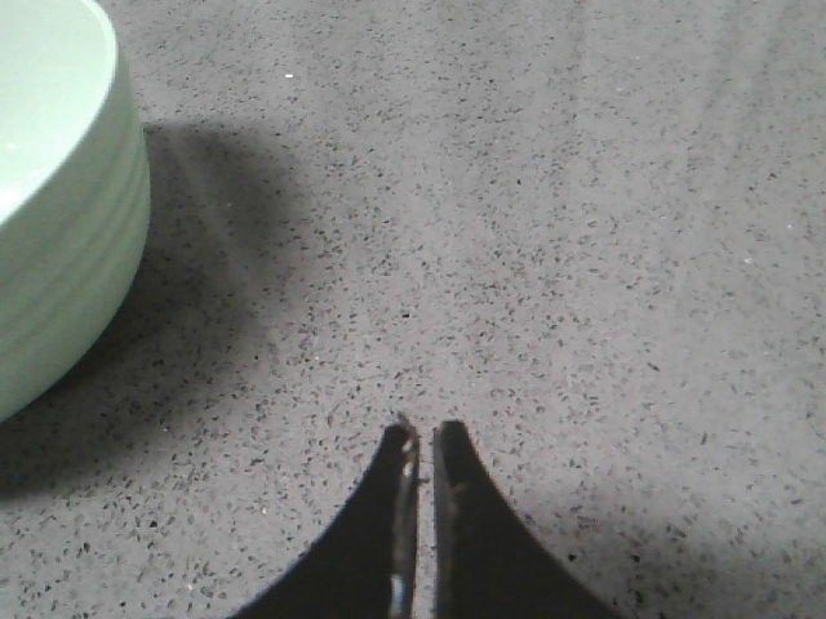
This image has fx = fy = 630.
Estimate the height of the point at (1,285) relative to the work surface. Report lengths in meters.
It's 0.082m up.
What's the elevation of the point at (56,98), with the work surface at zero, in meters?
Its height is 0.053m.
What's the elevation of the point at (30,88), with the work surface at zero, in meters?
It's 0.055m up.
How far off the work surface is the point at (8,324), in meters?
Its height is 0.070m.
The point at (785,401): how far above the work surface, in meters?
Its height is 0.000m.
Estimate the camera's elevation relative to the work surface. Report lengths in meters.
The camera is at 0.190m.
